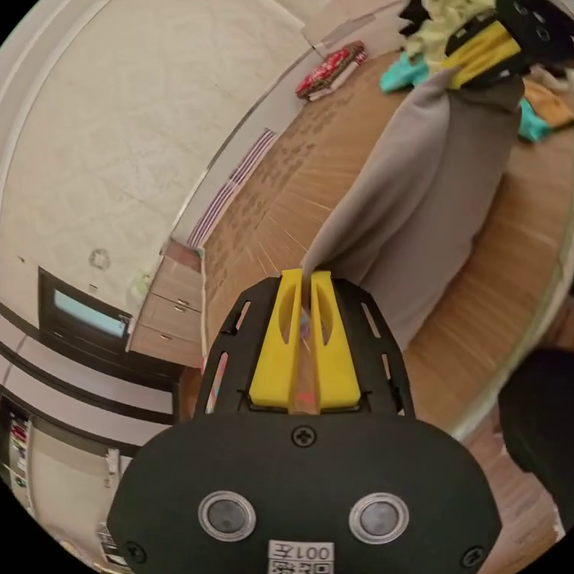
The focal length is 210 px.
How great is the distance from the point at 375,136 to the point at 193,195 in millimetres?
1563

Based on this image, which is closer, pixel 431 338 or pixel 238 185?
pixel 431 338

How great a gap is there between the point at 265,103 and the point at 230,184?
0.766 m

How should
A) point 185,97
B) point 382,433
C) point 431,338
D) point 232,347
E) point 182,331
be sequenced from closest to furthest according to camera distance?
point 382,433 < point 232,347 < point 431,338 < point 185,97 < point 182,331

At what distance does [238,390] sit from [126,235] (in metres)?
2.183

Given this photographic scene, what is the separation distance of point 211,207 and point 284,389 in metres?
1.904

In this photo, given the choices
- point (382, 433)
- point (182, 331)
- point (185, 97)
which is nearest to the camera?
point (382, 433)

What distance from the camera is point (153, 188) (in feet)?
4.974

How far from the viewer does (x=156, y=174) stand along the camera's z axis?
147.1cm

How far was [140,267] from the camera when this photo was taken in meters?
1.813

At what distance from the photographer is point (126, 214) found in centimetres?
154.1

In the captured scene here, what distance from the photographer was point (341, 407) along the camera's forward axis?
6.3cm

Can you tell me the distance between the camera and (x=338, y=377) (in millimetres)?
69

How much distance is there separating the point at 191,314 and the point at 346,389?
1.933 meters

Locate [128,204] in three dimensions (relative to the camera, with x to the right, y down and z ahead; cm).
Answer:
(-140.2, -68.3, 150.4)

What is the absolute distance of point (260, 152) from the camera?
1.567m

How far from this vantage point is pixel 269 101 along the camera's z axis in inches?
54.58

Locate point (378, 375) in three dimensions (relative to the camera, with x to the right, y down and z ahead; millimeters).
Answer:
(31, 31, 66)

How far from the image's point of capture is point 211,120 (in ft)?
4.508

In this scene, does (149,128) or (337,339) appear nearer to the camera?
(337,339)

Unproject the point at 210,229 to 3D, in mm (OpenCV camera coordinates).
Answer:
(-688, -501, 1801)

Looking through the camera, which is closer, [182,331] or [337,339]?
[337,339]

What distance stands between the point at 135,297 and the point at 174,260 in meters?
0.865
